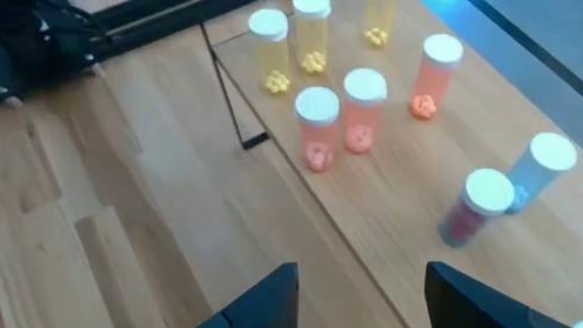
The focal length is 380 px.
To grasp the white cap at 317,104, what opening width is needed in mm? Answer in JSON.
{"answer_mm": 26}
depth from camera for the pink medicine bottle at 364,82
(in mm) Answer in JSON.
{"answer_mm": 239}
